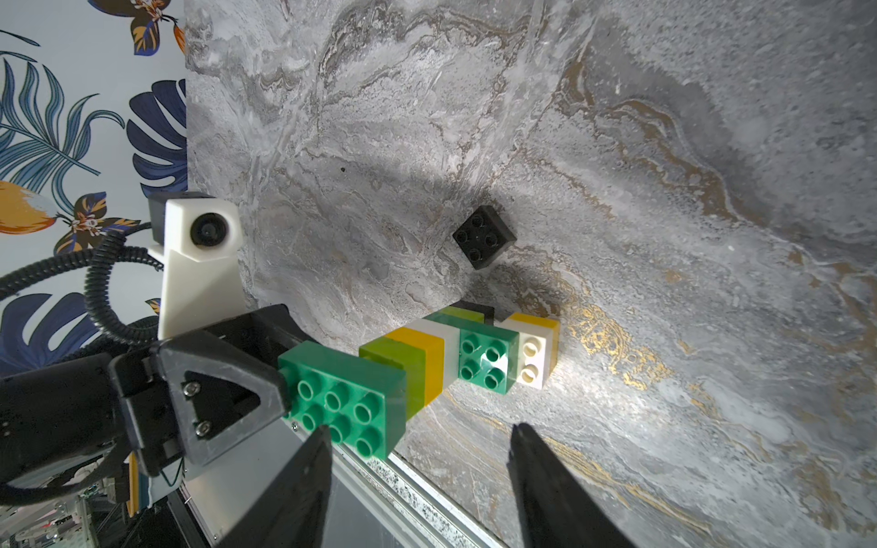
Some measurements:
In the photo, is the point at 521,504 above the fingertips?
nope
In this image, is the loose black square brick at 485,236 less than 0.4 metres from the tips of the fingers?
yep
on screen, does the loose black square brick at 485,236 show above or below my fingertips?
above
